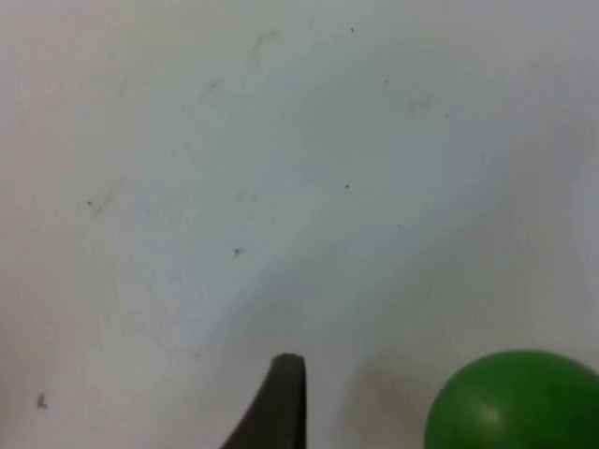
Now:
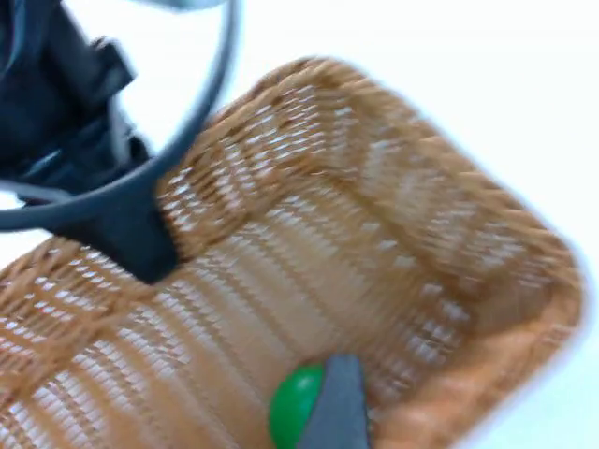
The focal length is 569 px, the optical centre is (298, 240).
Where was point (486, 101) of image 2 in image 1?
out of view
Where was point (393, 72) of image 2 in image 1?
out of view
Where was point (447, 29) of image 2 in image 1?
out of view
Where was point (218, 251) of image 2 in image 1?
out of view
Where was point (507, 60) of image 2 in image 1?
out of view
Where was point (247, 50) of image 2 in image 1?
out of view
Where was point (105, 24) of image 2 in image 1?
out of view
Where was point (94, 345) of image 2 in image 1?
out of view
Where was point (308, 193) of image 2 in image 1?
out of view
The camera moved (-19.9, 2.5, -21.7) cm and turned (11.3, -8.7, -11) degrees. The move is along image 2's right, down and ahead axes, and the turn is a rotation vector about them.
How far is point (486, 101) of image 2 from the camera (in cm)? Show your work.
Match in image 1: out of view, so can't triangulate
Estimated depth ≈ 41.7 cm
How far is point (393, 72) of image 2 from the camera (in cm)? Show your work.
Match in image 1: out of view, so can't triangulate
Estimated depth ≈ 43.2 cm
